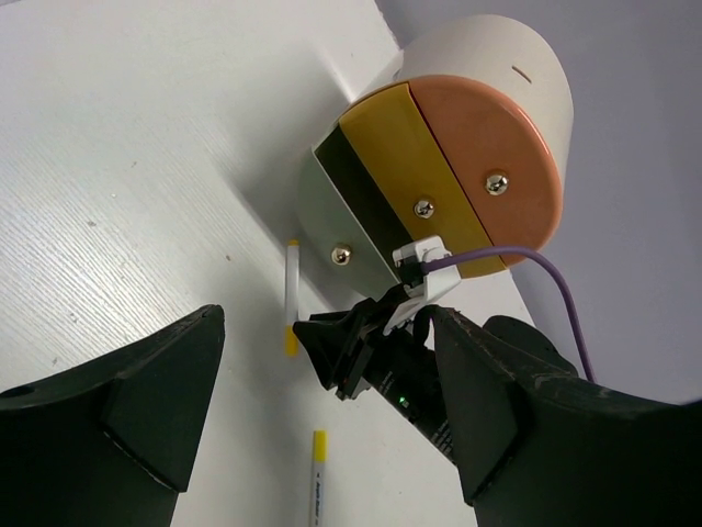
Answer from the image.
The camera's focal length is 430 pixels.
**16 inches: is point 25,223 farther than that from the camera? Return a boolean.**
false

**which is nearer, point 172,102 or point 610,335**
point 172,102

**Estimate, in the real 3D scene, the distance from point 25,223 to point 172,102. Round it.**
7 inches

